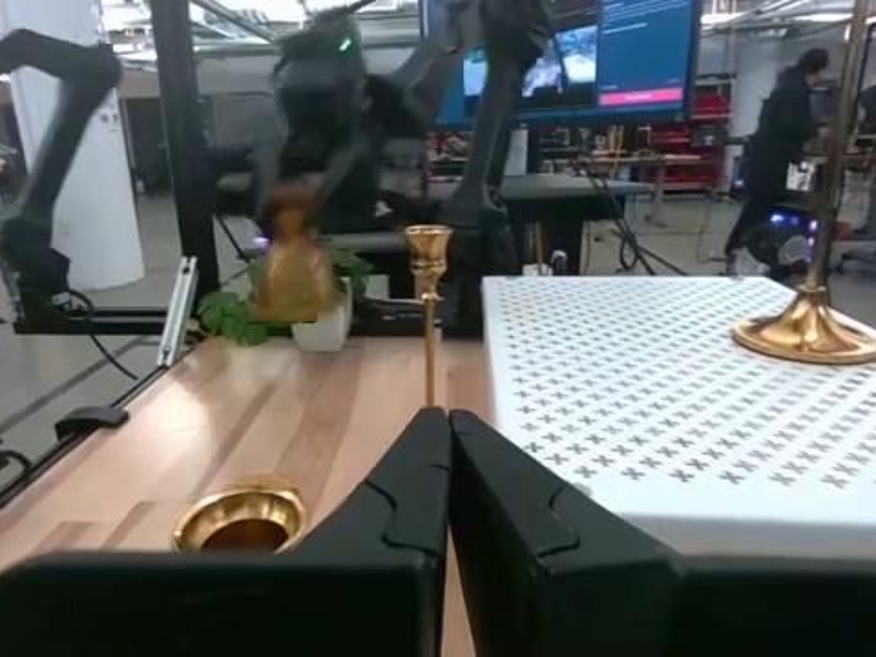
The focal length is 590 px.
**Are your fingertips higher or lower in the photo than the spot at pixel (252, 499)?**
higher

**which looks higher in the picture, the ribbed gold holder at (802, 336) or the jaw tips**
the ribbed gold holder at (802, 336)

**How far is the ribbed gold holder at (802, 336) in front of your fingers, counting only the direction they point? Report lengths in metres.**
0.187 metres

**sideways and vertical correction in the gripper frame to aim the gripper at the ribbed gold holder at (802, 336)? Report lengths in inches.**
right: 7.9 inches, down: 2.1 inches

